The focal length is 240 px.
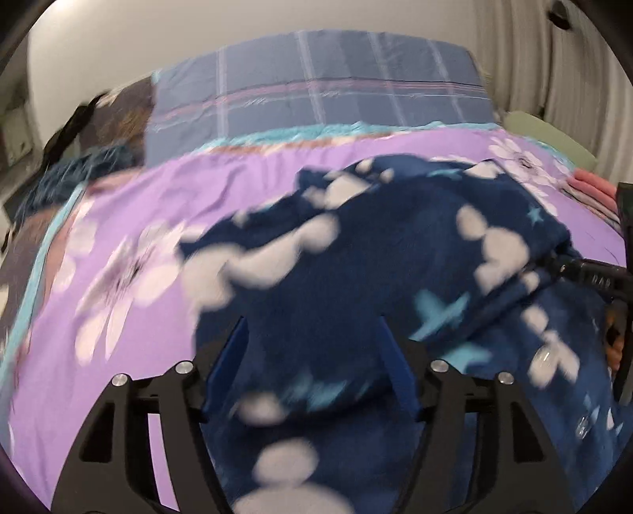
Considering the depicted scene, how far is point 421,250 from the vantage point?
0.162 metres

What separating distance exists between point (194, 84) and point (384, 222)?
0.879 meters

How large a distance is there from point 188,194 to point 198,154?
145 mm

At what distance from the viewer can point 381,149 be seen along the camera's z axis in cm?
52.5

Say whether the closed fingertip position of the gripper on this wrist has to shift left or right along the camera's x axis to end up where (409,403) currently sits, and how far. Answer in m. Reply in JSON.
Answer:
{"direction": "right", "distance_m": 0.032}

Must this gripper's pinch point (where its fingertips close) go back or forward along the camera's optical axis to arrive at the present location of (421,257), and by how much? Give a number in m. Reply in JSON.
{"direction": "forward", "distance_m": 0.028}

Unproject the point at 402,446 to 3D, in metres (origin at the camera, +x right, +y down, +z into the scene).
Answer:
(0.047, 0.101, 0.093)

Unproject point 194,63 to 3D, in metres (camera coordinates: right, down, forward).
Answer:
(-0.457, -0.741, 0.625)

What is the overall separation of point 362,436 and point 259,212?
211mm

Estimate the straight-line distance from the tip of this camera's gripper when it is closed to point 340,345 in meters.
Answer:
0.025

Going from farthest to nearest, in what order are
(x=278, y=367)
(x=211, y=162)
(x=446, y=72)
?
(x=446, y=72), (x=211, y=162), (x=278, y=367)

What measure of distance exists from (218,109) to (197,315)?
734 mm

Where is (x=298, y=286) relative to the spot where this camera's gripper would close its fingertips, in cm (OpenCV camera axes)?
(-1.0, -1.5, 2.9)

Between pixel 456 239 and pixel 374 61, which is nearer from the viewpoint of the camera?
pixel 456 239

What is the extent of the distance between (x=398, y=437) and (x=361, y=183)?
0.756 feet

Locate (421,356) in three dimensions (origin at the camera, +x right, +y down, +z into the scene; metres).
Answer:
(0.040, 0.037, 0.079)

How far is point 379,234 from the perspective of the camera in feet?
0.572

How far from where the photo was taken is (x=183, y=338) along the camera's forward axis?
176 millimetres

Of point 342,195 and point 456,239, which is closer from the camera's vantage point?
point 456,239

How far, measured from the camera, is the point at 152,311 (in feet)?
0.651

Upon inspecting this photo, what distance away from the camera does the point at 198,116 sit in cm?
62.5

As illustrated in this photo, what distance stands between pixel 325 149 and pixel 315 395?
1.924 feet

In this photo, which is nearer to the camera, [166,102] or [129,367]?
[129,367]

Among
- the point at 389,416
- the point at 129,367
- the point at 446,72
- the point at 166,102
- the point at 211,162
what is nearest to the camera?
the point at 389,416

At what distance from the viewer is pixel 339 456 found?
0.094 meters

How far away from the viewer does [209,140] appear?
624mm

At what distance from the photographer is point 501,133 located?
55.6 centimetres
